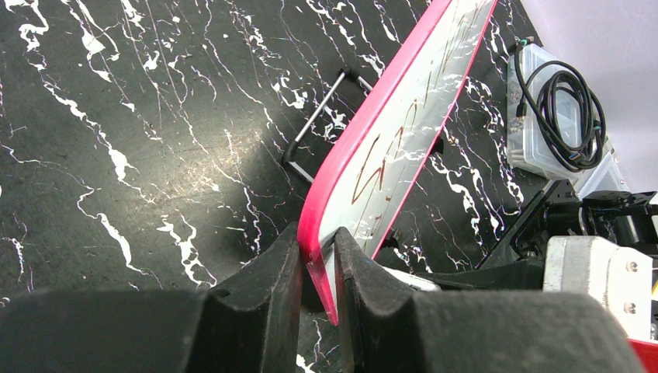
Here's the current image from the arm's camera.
From where the picture was taken, pixel (328, 238) is about 5.1 inches away.
Of pixel (299, 257) and pixel (76, 20), the camera is closer to pixel (299, 257).
Pixel (181, 102) lies at roughly 12.7 inches from the camera.
Taking depth into account, pixel (181, 102) and pixel (120, 223) are 4.9 inches apart.
The camera is separated from pixel (120, 223) by 11.2 inches.
Measured from the camera, pixel (32, 135) is 10.5 inches away.
